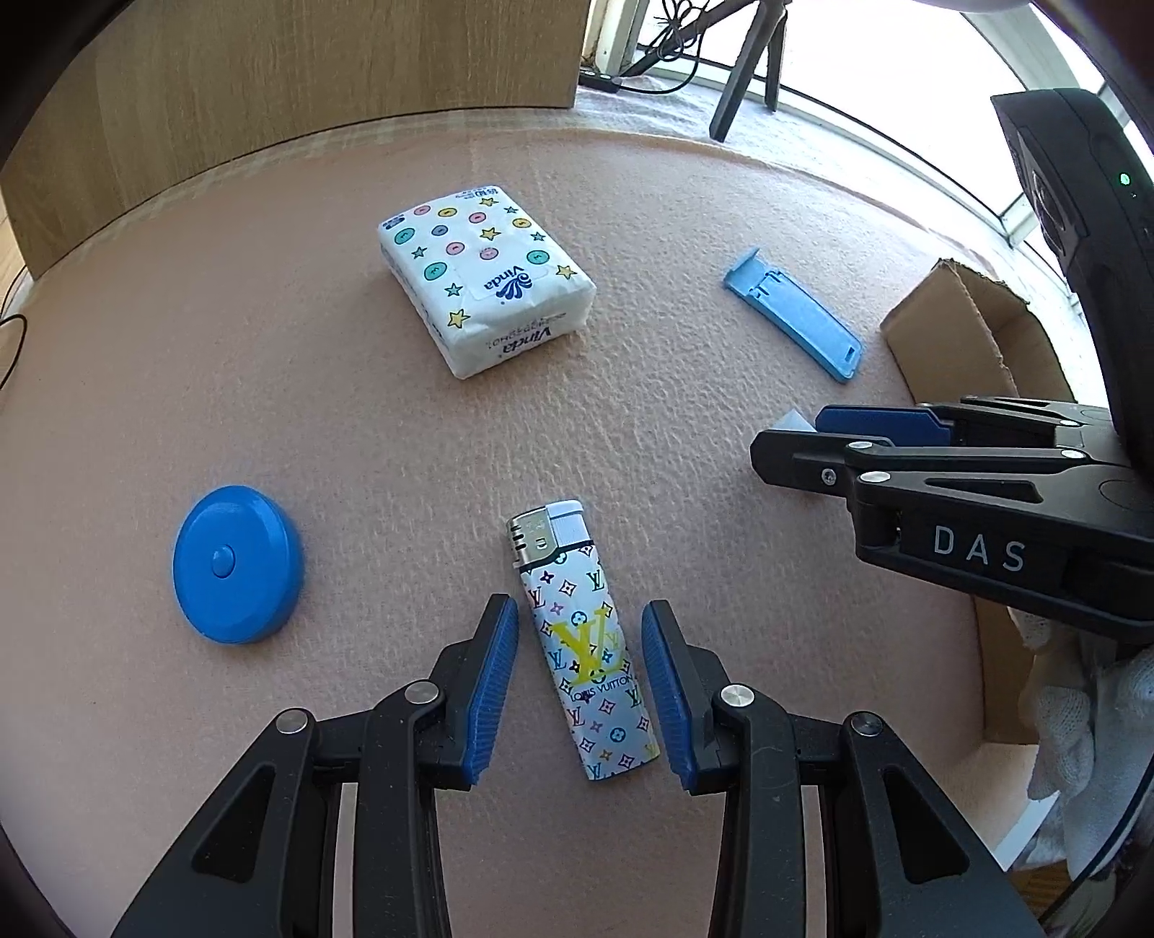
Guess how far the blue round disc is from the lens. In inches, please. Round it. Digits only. 4
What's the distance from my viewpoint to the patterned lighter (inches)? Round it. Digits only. 5
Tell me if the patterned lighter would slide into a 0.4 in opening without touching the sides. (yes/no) No
